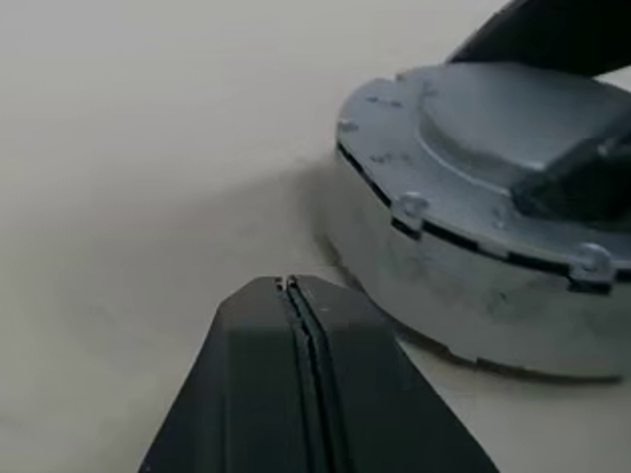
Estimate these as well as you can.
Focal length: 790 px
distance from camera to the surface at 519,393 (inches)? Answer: Estimated at 7.0 in.
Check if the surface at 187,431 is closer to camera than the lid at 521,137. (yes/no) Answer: Yes
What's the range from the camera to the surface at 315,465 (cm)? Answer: Looks like 6.4 cm.
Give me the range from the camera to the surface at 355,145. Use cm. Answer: Roughly 18.7 cm from the viewpoint.
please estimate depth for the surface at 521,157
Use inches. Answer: Approximately 6.7 in.
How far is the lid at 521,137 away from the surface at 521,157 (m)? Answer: Looks like 0.010 m.
